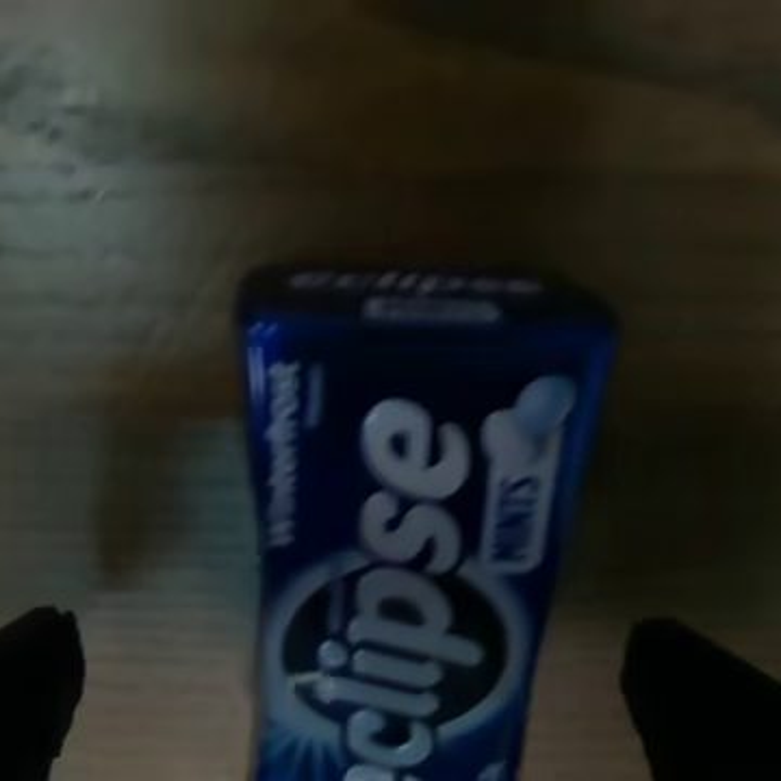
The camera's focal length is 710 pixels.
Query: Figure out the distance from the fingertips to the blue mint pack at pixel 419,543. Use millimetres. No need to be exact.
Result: approx. 31 millimeters
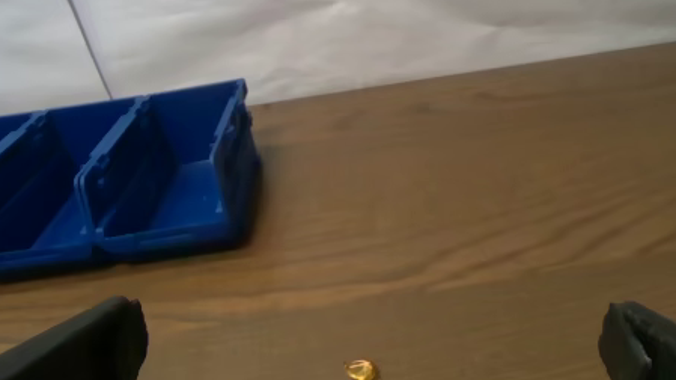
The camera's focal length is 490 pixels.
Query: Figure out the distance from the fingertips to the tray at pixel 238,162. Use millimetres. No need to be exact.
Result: approx. 333 millimeters
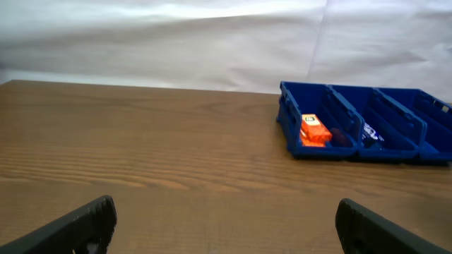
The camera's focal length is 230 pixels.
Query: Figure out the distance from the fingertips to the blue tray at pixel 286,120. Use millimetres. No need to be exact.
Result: approx. 357 millimeters
